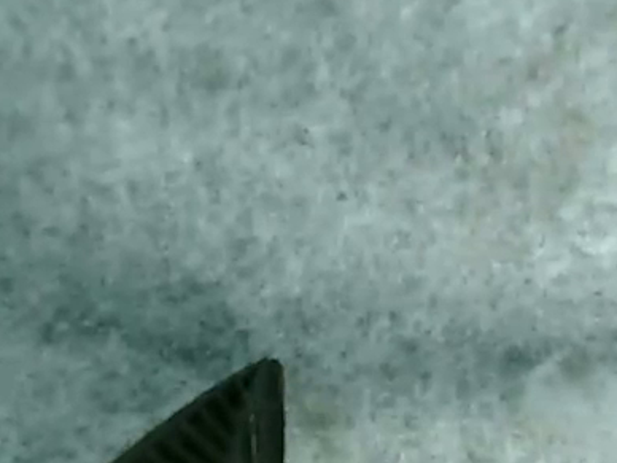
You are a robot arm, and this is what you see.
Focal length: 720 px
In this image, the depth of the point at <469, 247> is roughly 117mm.
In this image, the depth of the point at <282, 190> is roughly 115mm.
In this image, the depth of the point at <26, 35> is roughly 109mm.
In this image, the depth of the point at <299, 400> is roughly 124mm.
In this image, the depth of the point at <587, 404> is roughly 124mm.
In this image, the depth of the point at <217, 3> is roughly 108mm.
